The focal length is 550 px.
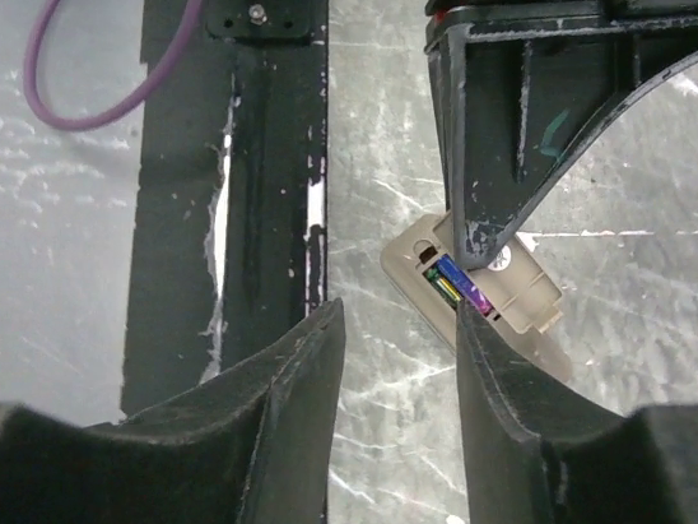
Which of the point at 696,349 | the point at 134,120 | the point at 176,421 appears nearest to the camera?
the point at 176,421

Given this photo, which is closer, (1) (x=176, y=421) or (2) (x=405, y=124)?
(1) (x=176, y=421)

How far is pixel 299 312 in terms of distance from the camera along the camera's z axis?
0.347m

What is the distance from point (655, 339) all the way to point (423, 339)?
0.149 m

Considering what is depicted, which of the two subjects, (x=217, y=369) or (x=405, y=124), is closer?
(x=217, y=369)

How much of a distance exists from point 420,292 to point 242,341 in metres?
0.111

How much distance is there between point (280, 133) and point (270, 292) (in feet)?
0.353

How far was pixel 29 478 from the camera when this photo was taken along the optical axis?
0.128ft

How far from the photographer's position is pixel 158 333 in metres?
0.343

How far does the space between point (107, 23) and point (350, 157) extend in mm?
193

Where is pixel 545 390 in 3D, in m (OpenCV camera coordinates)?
(0.031, 0.020, 0.085)

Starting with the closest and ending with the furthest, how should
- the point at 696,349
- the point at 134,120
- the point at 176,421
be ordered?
the point at 176,421
the point at 696,349
the point at 134,120

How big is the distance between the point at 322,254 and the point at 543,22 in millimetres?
221

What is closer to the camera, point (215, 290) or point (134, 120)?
point (215, 290)

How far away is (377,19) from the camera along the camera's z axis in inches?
15.56

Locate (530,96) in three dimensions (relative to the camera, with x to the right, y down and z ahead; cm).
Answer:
(6.0, -5.5, 17.5)

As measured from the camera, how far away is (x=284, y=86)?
383mm

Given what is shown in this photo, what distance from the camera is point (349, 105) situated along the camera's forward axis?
0.380m

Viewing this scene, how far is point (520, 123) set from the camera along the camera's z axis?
17.6cm

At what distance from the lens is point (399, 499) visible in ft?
1.047

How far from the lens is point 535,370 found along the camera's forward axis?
9.4cm

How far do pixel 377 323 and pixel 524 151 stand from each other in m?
0.183

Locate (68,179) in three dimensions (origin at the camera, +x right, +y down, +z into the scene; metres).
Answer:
(-0.175, -0.053, 0.370)
